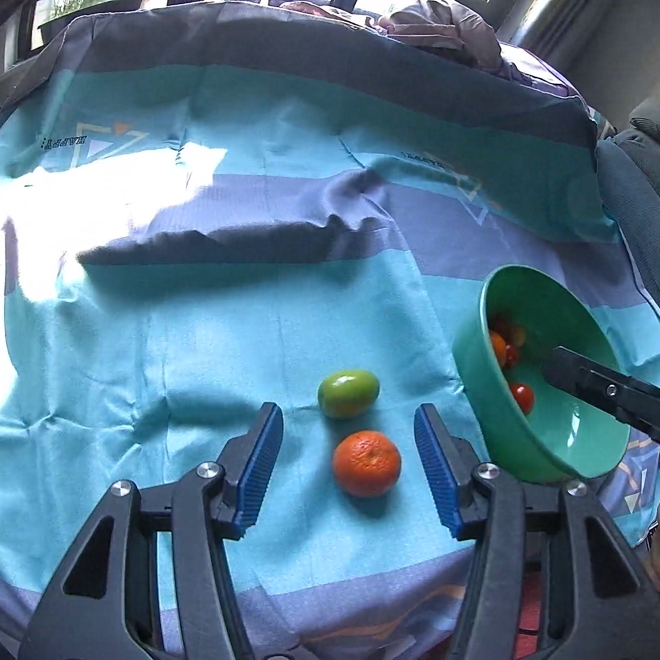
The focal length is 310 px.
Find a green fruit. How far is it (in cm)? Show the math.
Location: (347, 393)
Endpoints: (317, 396), (379, 392)
Size in pixels = √((379 - 317)² + (396 - 392)²) = 62 px
Actual size ≈ 4.1 cm
Distance from the camera = focal length × actual size / size in pixels = 310 × 4.1 / 62 = 20.5 cm
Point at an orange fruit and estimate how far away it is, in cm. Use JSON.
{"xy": [366, 464], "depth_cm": 16.6}
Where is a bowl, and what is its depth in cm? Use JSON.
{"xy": [567, 438], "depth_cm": 24.9}
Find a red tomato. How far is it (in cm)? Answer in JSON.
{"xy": [527, 397], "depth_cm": 23.8}
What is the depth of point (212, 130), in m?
0.333
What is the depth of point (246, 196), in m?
0.293
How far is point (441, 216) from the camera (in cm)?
39.0
